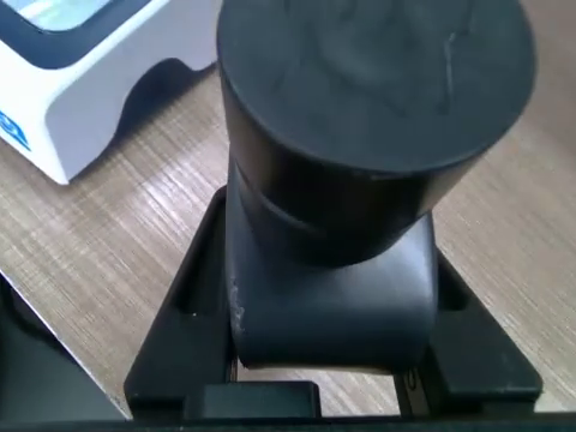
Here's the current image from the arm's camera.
Of pixel 213,384 and pixel 472,201, the one in front from the camera's view is pixel 213,384.
Along the camera's viewing axis, pixel 546,277 is 8.8 inches out.
From the look of it, pixel 570,307 is 8.7 inches from the camera.
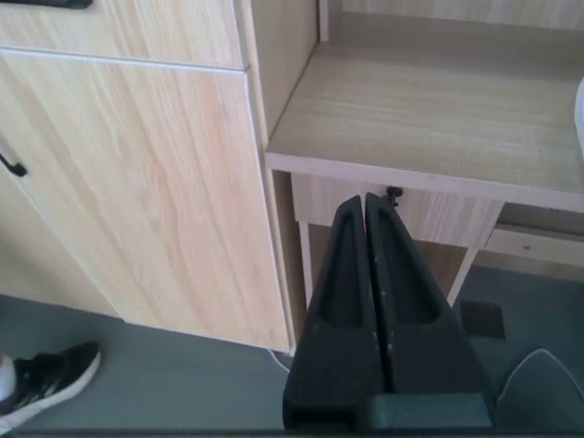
Of pixel 296,88 and pixel 191,329, the one in front from the camera's view is pixel 296,88.
Along the camera's viewing axis, pixel 562,410 is 36.7 inches out.
From the look of it, pixel 35,333 is 43.0 inches from the camera.
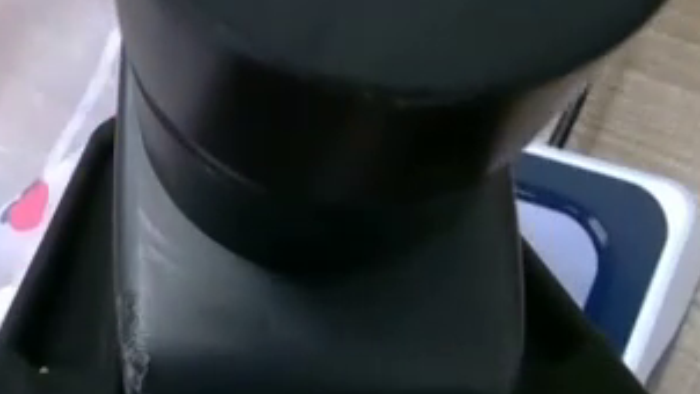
Of pixel 15,79 and pixel 555,297, the one in front from the camera's view is pixel 555,297.
Along the camera's viewing axis, pixel 10,184 is 14.2 inches out.
From the look of it, pixel 592,297 is 7.4 inches from the camera.
